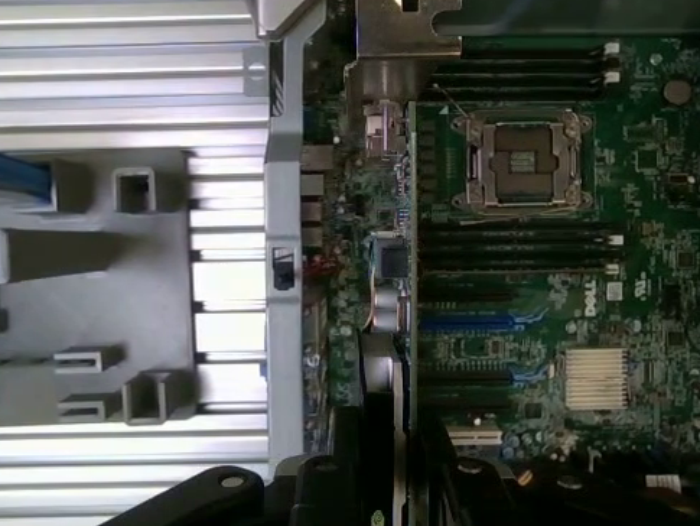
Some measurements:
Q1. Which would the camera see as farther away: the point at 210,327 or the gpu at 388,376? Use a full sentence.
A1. Comparing the gpu at 388,376 and the point at 210,327, the more distant object is the point at 210,327.

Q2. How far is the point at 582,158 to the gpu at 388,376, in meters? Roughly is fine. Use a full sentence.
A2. The real-world distance between the point at 582,158 and the gpu at 388,376 is approximately 0.32 m.

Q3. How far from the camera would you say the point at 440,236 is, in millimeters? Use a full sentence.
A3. Measured from the camera, the point at 440,236 is 410 mm away.

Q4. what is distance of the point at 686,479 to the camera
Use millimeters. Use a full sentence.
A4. From the viewpoint of this photo, the point at 686,479 is 379 mm away.

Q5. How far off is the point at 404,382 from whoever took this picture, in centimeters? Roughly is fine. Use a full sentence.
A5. In this image, the depth of the point at 404,382 is roughly 16 cm.

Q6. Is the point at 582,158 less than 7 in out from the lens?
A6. no

